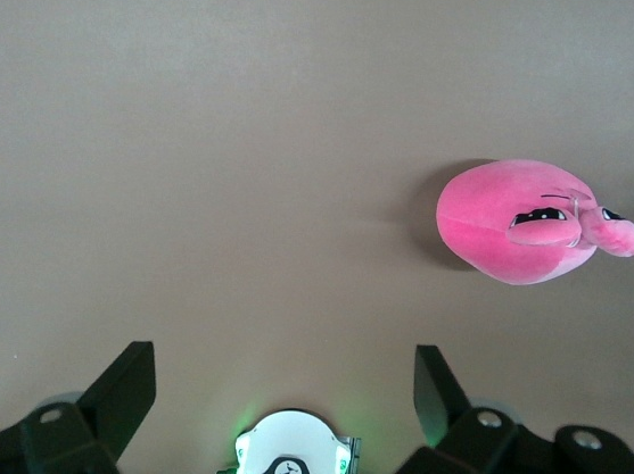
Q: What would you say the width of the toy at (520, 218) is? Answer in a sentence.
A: The toy at (520, 218) has a width of 6.5 inches.
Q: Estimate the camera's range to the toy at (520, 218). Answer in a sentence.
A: The picture puts the toy at (520, 218) at a depth of 17.1 inches.
